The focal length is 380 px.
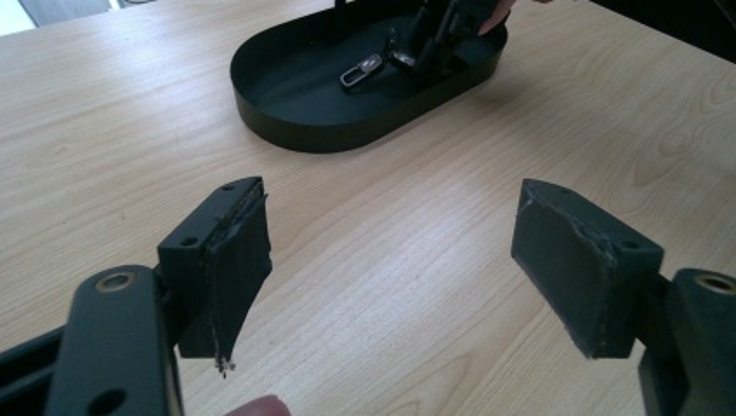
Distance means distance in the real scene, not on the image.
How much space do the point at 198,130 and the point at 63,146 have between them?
0.323 feet

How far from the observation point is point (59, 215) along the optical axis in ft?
0.818

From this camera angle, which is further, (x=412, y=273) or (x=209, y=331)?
(x=412, y=273)

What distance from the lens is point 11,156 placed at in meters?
0.276

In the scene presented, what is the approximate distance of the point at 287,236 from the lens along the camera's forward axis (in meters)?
0.252

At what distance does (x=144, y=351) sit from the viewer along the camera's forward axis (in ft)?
0.179

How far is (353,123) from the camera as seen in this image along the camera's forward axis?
288 mm

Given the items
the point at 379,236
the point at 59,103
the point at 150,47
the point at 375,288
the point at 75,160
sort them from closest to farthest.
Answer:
1. the point at 375,288
2. the point at 379,236
3. the point at 75,160
4. the point at 59,103
5. the point at 150,47

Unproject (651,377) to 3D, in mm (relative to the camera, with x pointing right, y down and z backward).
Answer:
(51, 30, -67)

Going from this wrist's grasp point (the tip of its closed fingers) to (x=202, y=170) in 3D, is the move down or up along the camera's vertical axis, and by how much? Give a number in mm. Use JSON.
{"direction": "up", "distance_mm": 24}

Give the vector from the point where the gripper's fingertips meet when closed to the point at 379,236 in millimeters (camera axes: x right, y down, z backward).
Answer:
(3, 24, -150)

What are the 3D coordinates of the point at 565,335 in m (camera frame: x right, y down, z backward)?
(0.118, 0.076, -0.224)

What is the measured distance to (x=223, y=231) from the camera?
0.264ft

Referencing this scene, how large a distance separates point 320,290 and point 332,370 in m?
0.047

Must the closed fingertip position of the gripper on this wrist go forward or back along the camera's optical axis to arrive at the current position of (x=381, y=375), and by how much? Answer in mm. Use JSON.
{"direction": "forward", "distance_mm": 96}

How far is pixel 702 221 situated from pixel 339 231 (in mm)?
279

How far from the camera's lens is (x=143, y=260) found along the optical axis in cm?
23.4

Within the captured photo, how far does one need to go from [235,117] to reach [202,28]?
0.509ft

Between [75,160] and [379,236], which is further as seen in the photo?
[75,160]

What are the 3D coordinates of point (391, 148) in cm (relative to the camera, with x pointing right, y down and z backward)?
(1.9, -5.0, -31.1)

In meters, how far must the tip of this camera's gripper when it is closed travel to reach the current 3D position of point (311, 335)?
0.137

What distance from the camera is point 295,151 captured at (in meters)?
0.300

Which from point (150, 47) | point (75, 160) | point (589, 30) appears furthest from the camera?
point (589, 30)

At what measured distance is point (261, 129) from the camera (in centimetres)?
29.8

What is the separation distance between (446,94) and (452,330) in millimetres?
217

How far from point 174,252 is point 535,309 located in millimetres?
222

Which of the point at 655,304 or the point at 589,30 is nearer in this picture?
the point at 655,304
